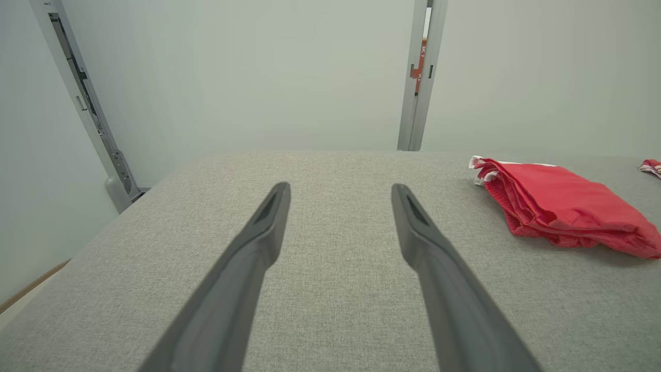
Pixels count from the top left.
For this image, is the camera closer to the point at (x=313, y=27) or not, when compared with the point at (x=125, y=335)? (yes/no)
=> No.
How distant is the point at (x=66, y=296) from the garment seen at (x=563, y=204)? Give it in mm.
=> It comes to 527 mm.
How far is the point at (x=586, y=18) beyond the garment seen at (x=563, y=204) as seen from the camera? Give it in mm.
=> By about 356 mm.
